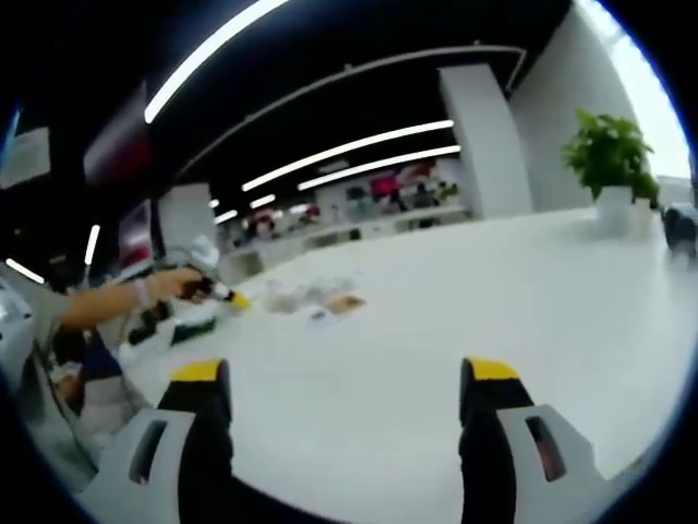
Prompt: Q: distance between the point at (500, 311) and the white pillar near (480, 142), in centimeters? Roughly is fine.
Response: I get 280 cm.

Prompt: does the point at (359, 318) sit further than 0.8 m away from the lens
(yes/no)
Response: No.

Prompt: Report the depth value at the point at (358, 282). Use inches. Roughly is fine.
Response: I'd say 22 in.

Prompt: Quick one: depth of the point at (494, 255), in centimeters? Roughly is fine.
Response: It's roughly 47 cm from the lens.

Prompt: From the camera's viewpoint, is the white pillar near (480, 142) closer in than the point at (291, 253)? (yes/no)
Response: Yes.

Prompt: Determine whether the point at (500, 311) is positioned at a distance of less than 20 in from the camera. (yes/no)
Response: Yes.

